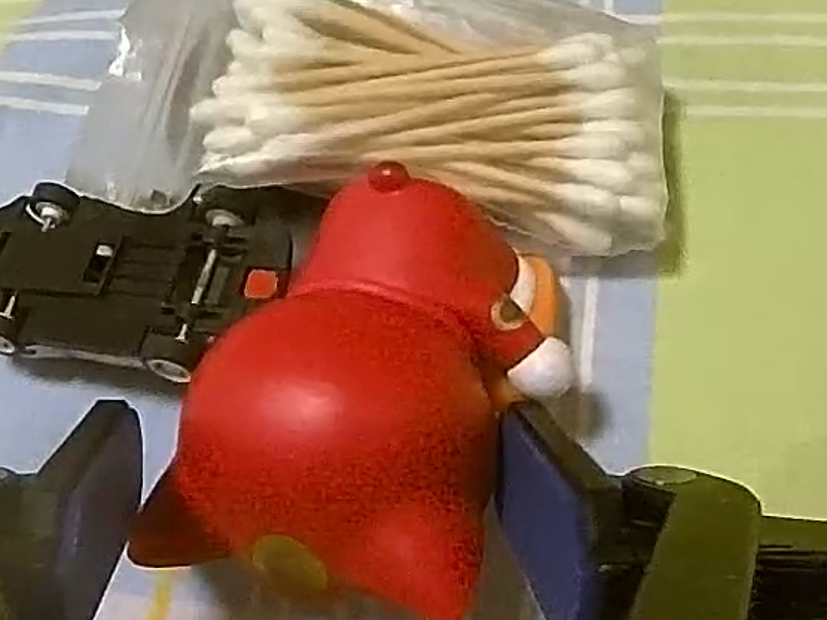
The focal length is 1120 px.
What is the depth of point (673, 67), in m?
0.210
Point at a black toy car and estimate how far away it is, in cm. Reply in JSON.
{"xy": [78, 277], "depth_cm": 19.2}
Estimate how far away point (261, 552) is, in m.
0.128
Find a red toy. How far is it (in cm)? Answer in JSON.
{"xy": [333, 458], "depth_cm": 12.3}
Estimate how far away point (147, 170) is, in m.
0.187
